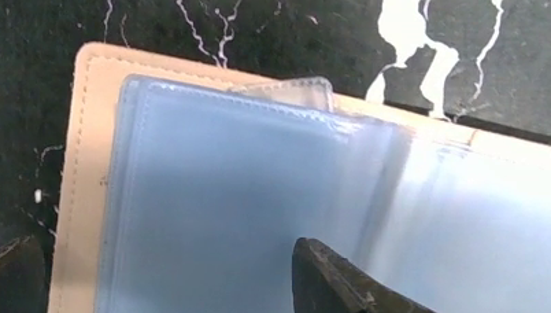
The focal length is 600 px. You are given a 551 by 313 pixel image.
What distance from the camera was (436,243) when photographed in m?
0.16

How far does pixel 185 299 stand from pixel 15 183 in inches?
2.42

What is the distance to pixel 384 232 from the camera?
0.530 ft

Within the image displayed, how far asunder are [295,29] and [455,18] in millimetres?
38

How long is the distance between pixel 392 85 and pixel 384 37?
0.040 ft

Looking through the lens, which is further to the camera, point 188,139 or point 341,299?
point 188,139

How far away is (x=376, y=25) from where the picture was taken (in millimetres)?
152

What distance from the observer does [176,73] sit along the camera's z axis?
0.15m

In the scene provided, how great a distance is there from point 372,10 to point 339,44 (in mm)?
11

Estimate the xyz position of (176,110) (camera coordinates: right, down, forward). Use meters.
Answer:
(-0.026, -0.012, 0.154)

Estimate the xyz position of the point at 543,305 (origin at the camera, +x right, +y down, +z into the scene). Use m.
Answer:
(0.070, 0.040, 0.166)

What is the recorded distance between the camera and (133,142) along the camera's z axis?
157 millimetres

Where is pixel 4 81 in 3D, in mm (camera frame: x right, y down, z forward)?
(-76, -21, 160)

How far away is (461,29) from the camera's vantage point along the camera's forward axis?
0.15m

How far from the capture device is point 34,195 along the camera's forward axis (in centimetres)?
16.9

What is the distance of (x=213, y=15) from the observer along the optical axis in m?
0.15

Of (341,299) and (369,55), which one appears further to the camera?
(369,55)

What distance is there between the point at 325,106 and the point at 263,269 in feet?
0.16

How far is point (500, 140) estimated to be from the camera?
0.503 ft
